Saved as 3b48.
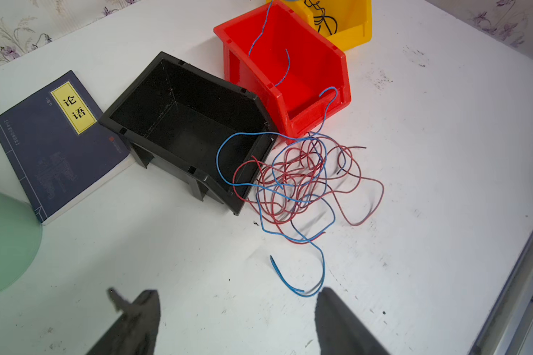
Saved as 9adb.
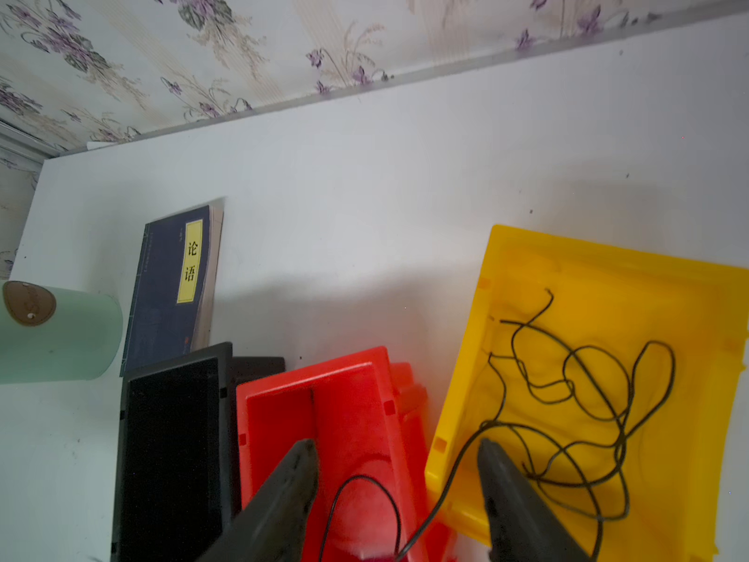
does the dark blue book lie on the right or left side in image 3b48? Left.
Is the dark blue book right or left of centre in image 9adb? Left.
